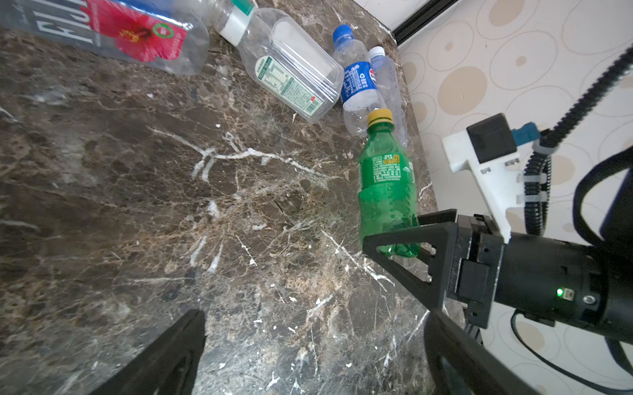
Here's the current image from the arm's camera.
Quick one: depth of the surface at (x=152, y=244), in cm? 16.4
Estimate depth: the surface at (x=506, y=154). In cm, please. 16.5
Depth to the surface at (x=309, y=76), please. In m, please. 0.231
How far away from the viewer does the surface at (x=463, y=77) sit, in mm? 540
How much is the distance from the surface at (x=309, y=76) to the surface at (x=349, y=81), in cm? 11.3
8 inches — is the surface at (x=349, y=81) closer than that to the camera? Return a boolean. False
